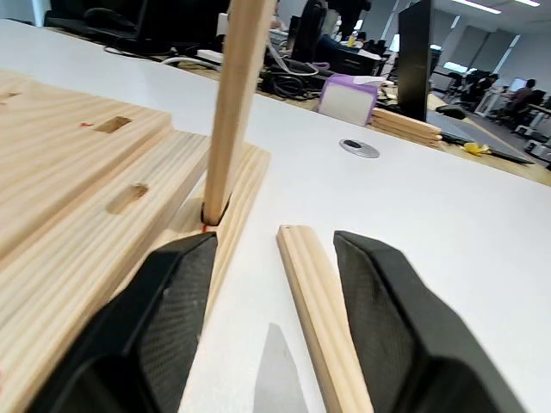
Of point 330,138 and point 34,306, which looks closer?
point 34,306

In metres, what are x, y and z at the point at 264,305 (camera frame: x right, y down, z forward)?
(-0.005, 0.043, 0.136)

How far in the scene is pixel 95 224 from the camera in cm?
12.3

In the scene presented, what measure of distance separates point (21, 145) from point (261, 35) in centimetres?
15.5

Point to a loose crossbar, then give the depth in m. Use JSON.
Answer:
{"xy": [318, 311], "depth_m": 0.129}

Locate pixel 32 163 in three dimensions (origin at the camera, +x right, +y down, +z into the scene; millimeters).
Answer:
(-132, -32, 142)

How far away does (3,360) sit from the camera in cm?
7.5

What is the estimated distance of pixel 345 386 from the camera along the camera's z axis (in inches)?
4.05

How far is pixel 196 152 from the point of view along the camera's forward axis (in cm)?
19.8

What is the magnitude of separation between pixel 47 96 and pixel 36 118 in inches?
1.76

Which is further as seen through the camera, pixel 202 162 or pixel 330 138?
pixel 330 138

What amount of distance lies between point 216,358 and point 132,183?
107 millimetres

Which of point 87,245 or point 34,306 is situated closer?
point 34,306

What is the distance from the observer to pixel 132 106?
233 millimetres

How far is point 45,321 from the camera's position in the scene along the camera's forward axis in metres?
0.087

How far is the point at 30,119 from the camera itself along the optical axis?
0.178 meters

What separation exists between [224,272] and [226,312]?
23 millimetres

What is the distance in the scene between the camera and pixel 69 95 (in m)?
0.221
